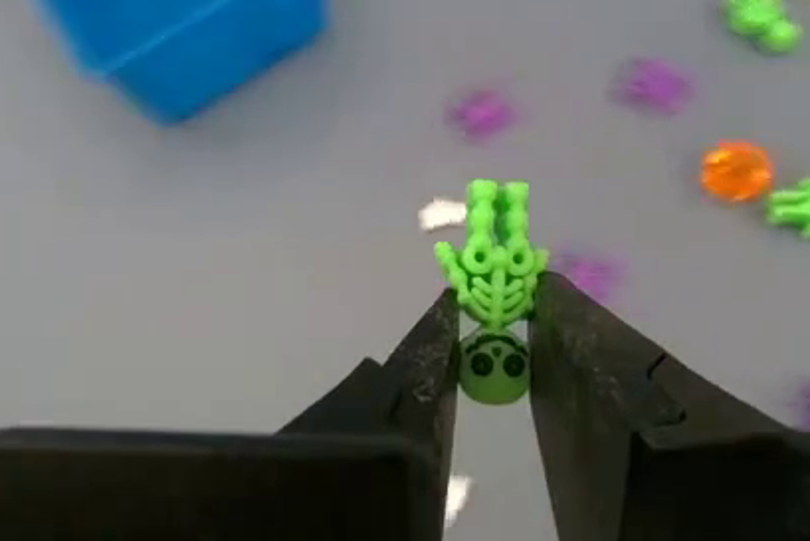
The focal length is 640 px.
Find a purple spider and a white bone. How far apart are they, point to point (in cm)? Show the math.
Purple spider: pixel (654, 88), depth ≈ 27.3 cm
White bone: pixel (444, 215), depth ≈ 25.3 cm
Gap across the image ≈ 10.6 cm
Depth gap = 27.3 - 25.3 = 2.0 cm
Distance = √(gap across the image² + depth gap²) = √(10.6² + 2.0²) = 10.8 cm
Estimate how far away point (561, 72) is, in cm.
28.5
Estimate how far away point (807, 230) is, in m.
0.232
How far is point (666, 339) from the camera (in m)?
0.223
